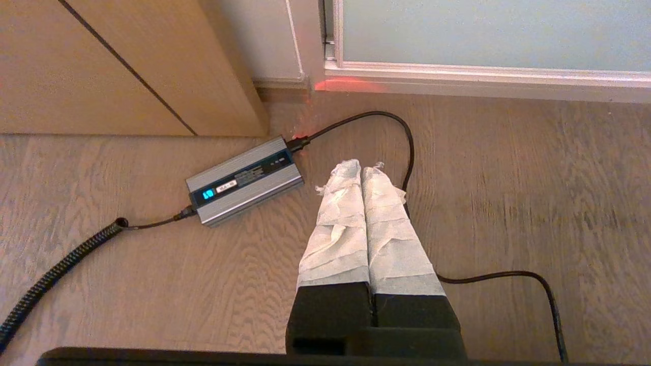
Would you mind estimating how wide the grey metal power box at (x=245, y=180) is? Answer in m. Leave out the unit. 0.110
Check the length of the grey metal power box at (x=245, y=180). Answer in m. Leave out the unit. 0.228
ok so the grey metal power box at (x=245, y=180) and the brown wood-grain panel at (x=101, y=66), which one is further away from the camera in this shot grey metal power box
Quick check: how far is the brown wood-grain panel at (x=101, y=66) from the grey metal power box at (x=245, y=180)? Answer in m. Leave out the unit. 0.306
